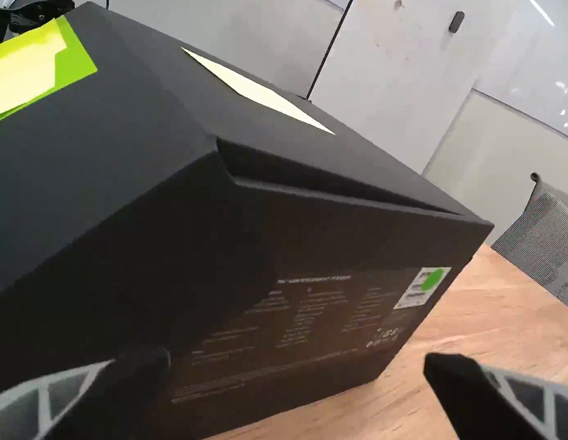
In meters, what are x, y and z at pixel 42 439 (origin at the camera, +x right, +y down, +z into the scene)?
(-0.042, 0.038, 0.062)

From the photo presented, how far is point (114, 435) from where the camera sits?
8.0cm

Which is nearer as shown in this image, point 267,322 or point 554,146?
point 267,322

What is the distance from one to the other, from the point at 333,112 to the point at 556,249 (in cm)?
158.0

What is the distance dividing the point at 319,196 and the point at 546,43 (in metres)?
3.048

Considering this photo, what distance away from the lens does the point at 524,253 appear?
935 mm

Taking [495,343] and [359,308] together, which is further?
[495,343]

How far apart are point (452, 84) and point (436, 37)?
383 mm

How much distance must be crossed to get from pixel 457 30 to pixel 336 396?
2.589 m

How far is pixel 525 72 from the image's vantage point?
2.490 meters

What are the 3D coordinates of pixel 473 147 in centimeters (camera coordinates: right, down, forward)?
(134.6, -53.2, 274.4)

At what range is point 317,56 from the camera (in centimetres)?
230.3

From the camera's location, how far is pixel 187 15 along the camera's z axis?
1864mm

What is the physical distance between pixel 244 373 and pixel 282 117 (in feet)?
0.434

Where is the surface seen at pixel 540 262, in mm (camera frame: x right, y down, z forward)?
(626, 98, 902)

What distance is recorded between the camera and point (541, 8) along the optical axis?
2425 mm

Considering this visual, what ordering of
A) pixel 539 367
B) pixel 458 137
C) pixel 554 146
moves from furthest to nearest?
pixel 458 137 → pixel 554 146 → pixel 539 367

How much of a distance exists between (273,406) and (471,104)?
3059 mm

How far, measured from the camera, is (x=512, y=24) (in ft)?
8.469

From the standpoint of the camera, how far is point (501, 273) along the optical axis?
29.59 inches

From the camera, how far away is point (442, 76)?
246.3 centimetres

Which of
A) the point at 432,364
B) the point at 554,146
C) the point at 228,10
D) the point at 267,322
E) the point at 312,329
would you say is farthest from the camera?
the point at 554,146

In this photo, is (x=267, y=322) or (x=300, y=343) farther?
(x=300, y=343)
